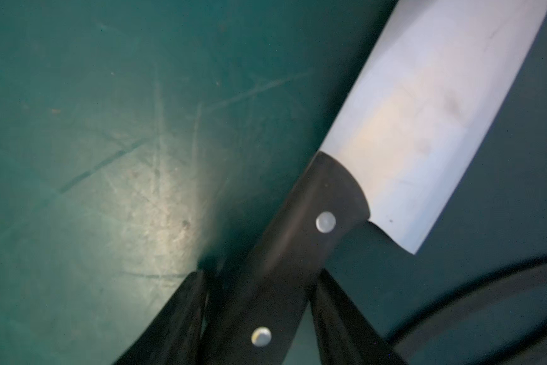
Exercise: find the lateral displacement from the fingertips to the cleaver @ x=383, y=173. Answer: 1.9 in right to line up with the cleaver @ x=383, y=173.
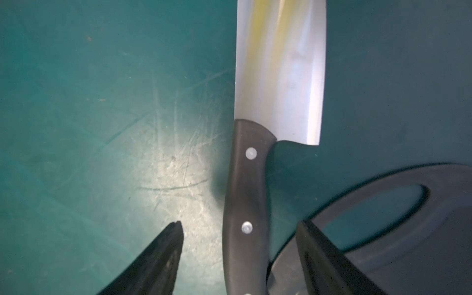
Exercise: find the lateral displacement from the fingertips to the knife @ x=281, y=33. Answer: 1.1 in right to line up with the knife @ x=281, y=33.
